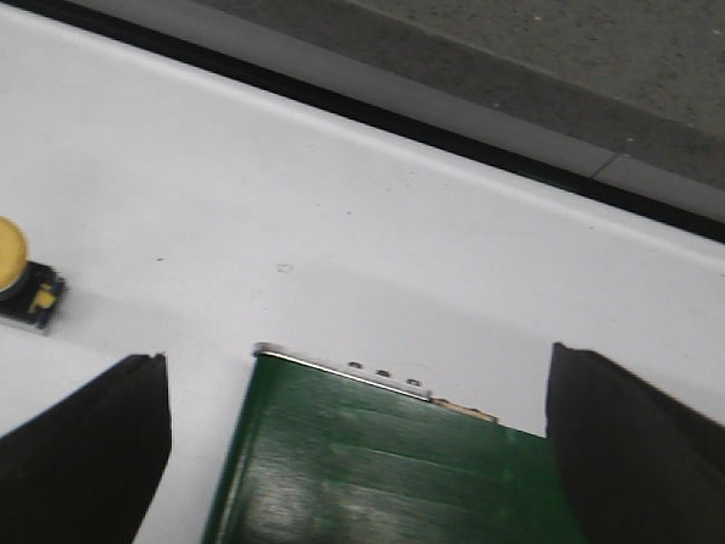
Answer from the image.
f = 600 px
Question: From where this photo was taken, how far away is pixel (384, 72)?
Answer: around 358 millimetres

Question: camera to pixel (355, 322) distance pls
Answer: around 348 millimetres

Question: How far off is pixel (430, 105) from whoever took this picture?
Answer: around 379 millimetres

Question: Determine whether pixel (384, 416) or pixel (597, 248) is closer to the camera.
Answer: pixel (384, 416)

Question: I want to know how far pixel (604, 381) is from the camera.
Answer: around 96 millimetres

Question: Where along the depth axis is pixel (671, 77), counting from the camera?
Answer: around 337 millimetres

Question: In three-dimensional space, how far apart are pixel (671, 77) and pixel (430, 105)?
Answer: around 137 millimetres

